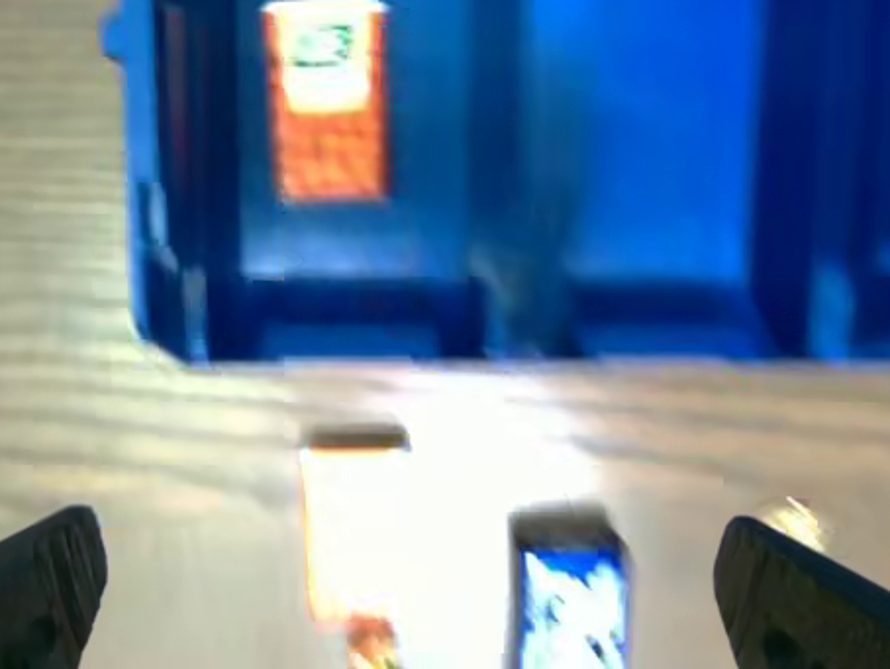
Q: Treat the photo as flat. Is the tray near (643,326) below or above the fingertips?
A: Above.
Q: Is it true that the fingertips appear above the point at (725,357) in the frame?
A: No.
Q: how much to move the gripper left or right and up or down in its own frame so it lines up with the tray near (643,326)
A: 3.0 inches right; 1.0 inches down.
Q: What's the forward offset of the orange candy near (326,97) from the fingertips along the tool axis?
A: 5.4 inches.
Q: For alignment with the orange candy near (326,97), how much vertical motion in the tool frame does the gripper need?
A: 1.9 inches up.
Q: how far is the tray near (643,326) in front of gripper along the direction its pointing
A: 5.0 inches.
